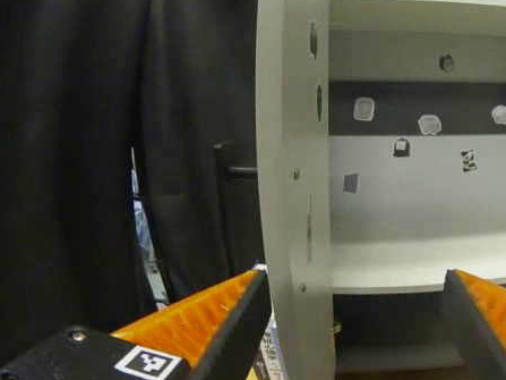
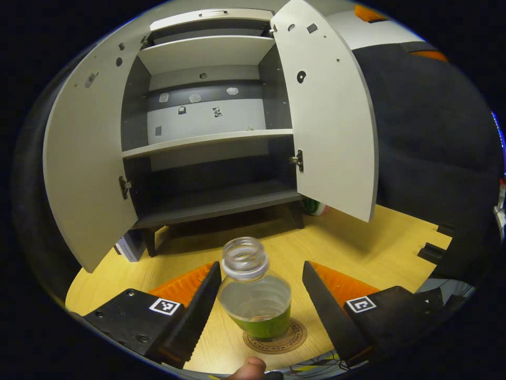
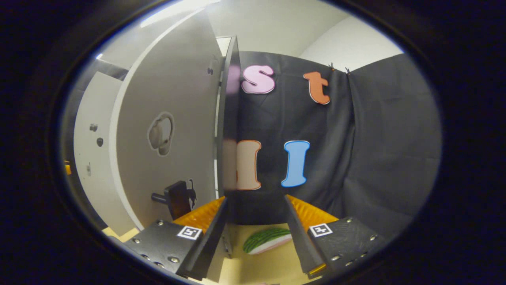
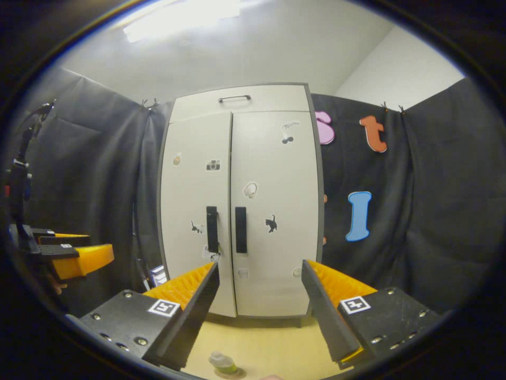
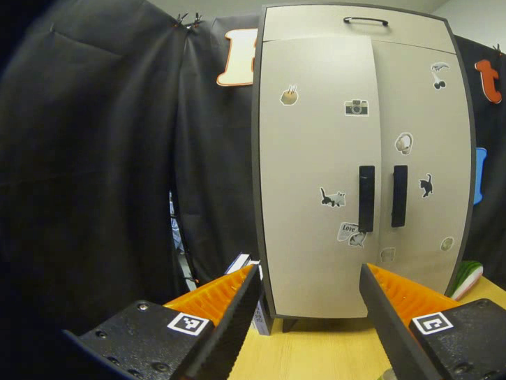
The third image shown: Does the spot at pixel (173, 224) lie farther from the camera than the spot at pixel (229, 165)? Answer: Nope
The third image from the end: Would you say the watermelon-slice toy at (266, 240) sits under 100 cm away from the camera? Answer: Yep
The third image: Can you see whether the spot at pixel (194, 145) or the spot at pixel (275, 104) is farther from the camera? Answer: the spot at pixel (275, 104)
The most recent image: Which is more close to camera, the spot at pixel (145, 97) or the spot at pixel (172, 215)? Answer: The spot at pixel (145, 97), it seems.
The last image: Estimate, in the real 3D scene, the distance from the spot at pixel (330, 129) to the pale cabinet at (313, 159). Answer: 7.5 cm or so.
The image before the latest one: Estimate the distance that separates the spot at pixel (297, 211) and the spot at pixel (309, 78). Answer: About 230.7 cm, straight-line.
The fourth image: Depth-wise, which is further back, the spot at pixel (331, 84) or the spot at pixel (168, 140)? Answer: the spot at pixel (331, 84)
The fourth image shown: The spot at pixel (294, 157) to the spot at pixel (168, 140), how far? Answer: My estimate is 44.3 cm.
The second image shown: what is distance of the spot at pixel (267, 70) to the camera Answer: That's 49.6 cm.
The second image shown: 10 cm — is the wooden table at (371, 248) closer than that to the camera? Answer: Nope
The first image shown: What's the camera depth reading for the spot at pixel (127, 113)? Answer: Roughly 76.8 cm from the viewpoint.
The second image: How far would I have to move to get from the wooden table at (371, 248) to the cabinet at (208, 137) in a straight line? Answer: It's about 51.3 cm.
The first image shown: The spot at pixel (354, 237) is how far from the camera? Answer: About 65.5 cm from the camera.
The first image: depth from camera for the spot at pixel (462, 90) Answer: About 58.6 cm.
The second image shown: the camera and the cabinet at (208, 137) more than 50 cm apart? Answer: Nope
